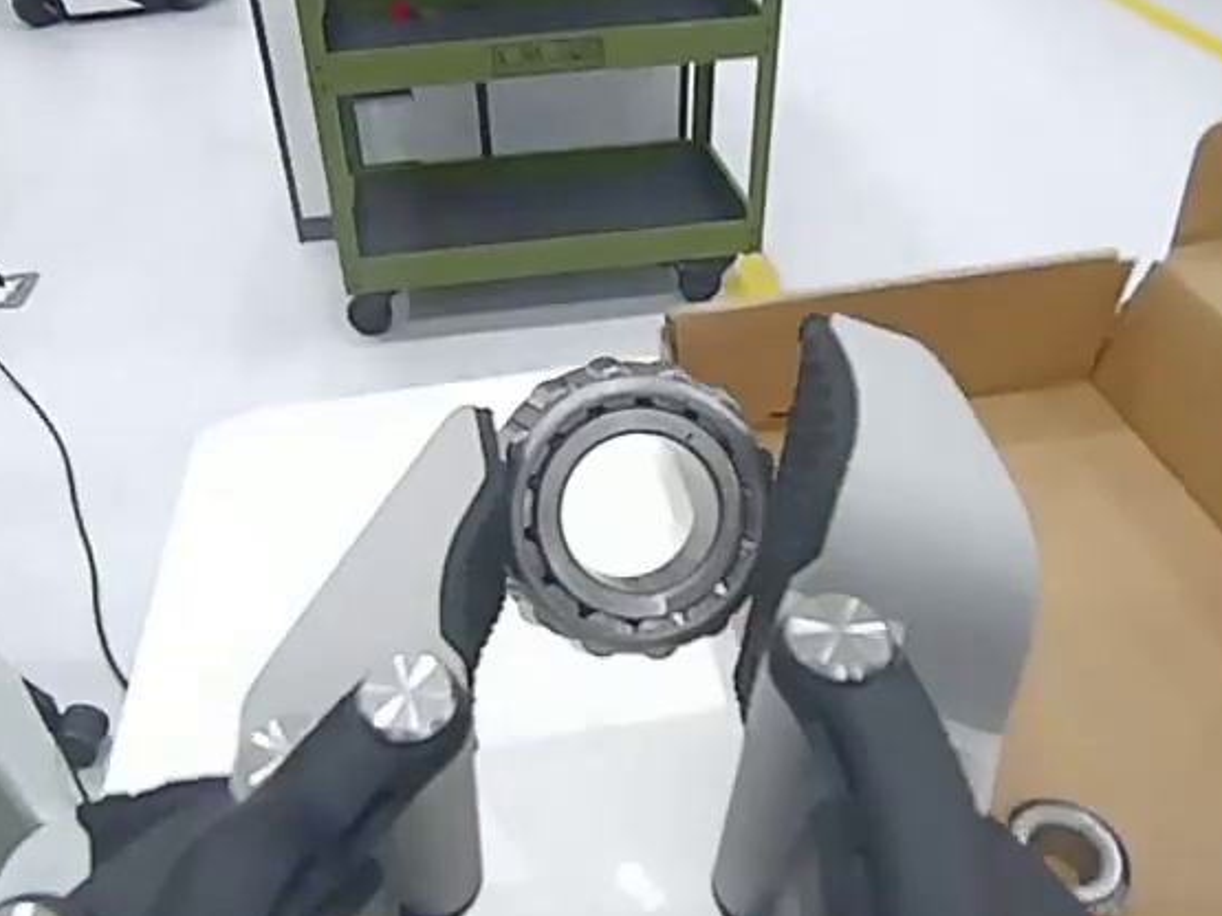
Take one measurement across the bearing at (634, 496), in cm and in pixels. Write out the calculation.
Real span ≈ 3.3 cm
Edges: (629, 651), (640, 363)
Span in the image = √((640 − 629)² + (651 − 363)²) = 288 px
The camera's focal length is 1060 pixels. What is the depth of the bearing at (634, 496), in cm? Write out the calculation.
Depth = focal length × real span / span in the image = 1060 × 3.3 / 288 = 12.1 cm
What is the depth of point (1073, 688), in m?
0.355
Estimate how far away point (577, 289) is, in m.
1.705
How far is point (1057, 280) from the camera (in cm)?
45.7
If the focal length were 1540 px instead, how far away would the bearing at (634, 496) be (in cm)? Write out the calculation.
Depth = focal length × real span / span in the image = 1540 × 3.3 / 288 = 17.6 cm
